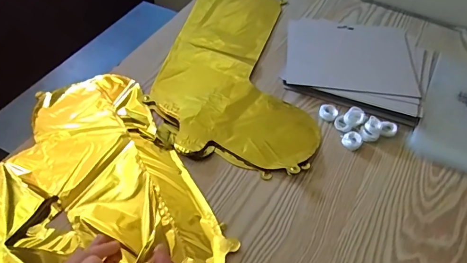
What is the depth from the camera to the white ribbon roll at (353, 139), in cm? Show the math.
Edges: (343, 146), (360, 135)
Actual size across the line of sight ≈ 2.7 cm
Apparent size = √((360 − 343)² + (146 − 135)²) = 20 px
Focal length ≈ 370 px
Depth = focal length × actual size ÷ apparent size = 370 × 2.7 ÷ 20 = 50.0 cm
